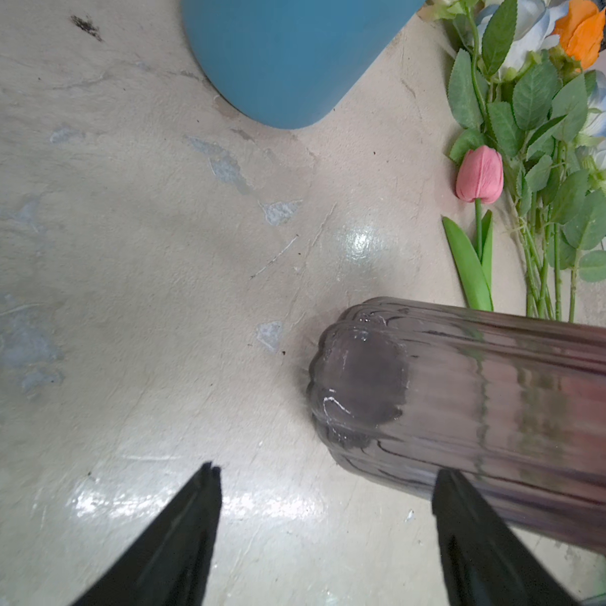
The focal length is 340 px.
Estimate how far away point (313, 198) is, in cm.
21.8
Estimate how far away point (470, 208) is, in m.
0.309
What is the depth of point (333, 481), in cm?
21.3
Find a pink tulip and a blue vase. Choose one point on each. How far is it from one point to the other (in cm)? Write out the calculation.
Pink tulip: at (480, 173), depth ≈ 27.7 cm
Blue vase: at (284, 55), depth ≈ 15.1 cm
Offset across the image ≈ 14.3 cm
Depth offset = 27.7 − 15.1 = 12.6 cm
Total distance = √(offset across the image² + depth offset²) = √(14.3² + 12.6²) = 19.1 cm
